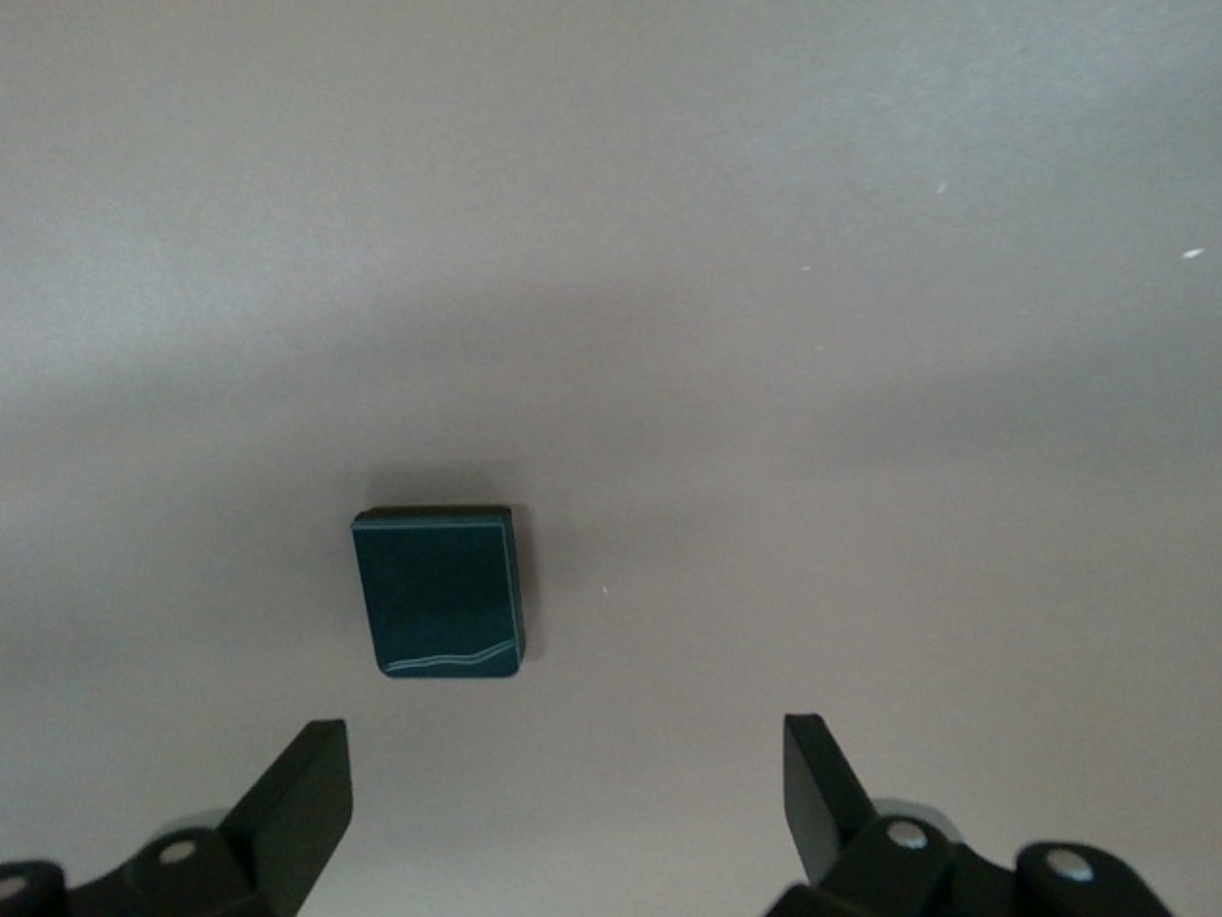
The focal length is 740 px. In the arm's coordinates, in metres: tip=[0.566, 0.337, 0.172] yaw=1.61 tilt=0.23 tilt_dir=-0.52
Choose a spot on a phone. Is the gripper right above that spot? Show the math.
Phone: pixel (440, 593)
Going straight down, the gripper lands at: (635, 477)
Gap right in the picture ~ -0.087 m
Gap up in the picture ~ -0.052 m
Picture right, in the arm's axes = (cos(yaw), sin(yaw)) = (cos(1.61), sin(1.61)) = (-0.039, 0.999)
Picture up, in the arm's axes = (-sin(yaw), cos(yaw)) = (-0.999, -0.039)
Move = gap right * picture right + gap up * picture up = -0.087 * (-0.039, 0.999) + (-0.052) * (-0.999, -0.039) = (0.055, -0.085) m
Target = tip + move = (0.566, 0.337) + (0.055, -0.085) = (0.621, 0.252) m
Distance to move = sqrt(0.055**2 + (-0.085)**2) = 0.101 m
Lined up (within 0.02 m)? 0.101 >= 0.02, so no
